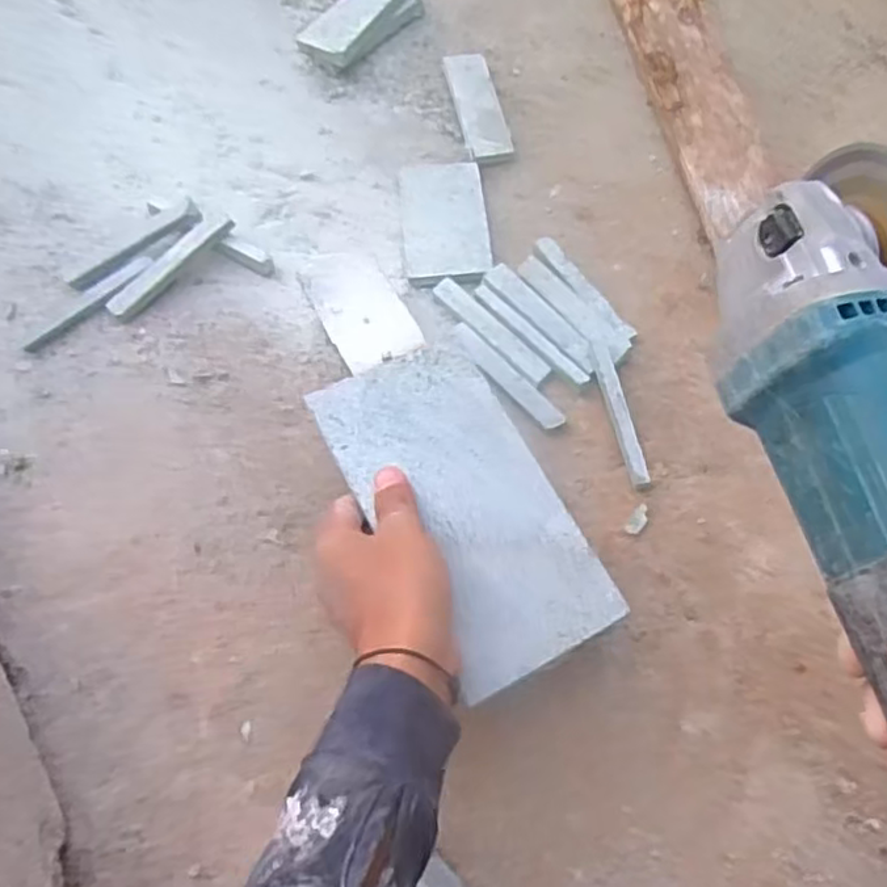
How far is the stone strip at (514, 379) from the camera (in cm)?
55.2
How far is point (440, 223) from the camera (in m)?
0.590
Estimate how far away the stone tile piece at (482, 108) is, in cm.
64.1
